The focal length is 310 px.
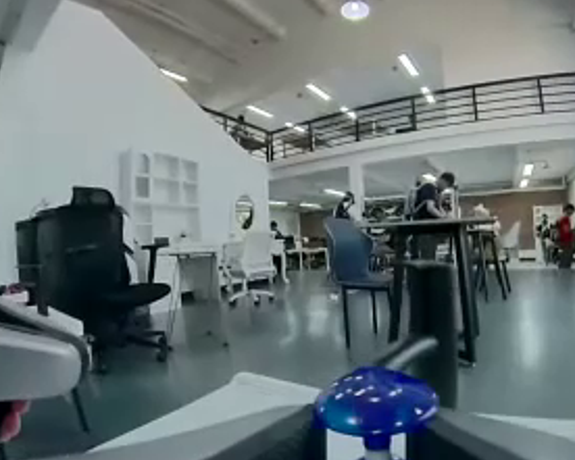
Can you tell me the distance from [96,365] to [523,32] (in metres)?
7.583

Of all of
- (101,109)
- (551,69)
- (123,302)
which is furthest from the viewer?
(551,69)

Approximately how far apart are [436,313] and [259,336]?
7.500 feet

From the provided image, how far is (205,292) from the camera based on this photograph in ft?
13.789

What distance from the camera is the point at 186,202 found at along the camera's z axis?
14.270 ft

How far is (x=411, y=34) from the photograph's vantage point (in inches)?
226.58

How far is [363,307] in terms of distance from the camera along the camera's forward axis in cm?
299.4

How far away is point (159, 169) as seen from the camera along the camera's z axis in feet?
13.281

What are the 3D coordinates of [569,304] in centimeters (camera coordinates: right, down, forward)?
(247.2, 65.0, 200.8)

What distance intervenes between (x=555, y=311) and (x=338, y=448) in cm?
274.0

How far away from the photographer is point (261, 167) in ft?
19.839

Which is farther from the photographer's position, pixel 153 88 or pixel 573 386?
pixel 153 88

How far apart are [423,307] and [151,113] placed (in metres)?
4.580

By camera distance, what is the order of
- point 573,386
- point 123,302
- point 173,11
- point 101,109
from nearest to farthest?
point 573,386 < point 123,302 < point 101,109 < point 173,11

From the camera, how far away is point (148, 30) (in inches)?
272.56

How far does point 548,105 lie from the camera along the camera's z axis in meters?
4.149

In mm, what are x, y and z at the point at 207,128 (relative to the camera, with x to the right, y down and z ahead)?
(-1252, -1548, 4844)

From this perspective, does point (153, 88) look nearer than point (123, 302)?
No

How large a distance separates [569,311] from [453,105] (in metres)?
4.877

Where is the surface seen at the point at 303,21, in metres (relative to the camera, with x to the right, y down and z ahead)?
(0.163, -5.093, 7.091)

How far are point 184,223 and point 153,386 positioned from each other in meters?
2.962

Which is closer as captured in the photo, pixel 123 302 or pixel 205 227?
pixel 123 302

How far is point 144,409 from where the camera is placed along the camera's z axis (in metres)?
1.333
